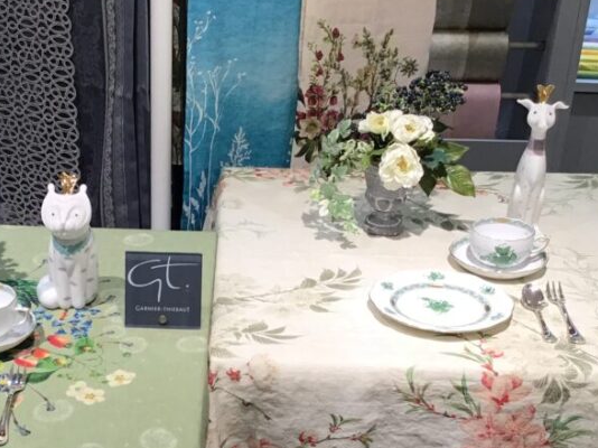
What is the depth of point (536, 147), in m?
1.630
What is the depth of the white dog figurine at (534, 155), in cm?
166.8
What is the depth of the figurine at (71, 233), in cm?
142.2
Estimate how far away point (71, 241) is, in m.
1.384
